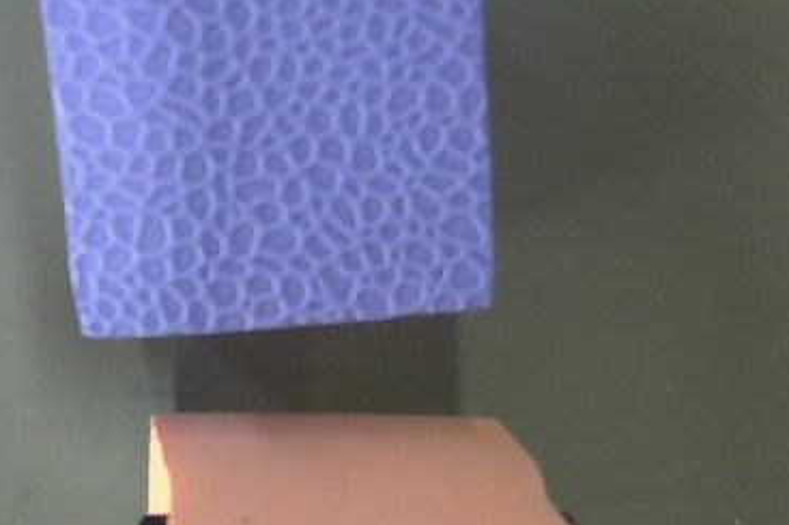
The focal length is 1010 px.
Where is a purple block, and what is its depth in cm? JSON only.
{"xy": [267, 63], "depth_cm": 13.3}
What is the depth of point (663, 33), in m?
0.20
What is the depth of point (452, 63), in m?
0.13
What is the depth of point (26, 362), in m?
0.20
